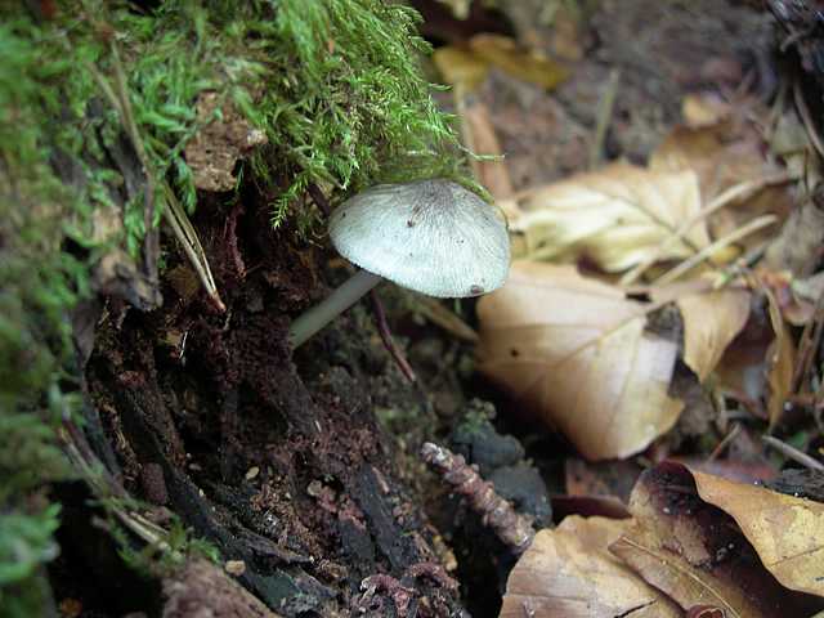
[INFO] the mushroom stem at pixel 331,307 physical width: 0.004 meters.
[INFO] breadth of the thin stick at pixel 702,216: 0.003 meters.
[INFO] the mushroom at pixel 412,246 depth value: 0.201 meters.
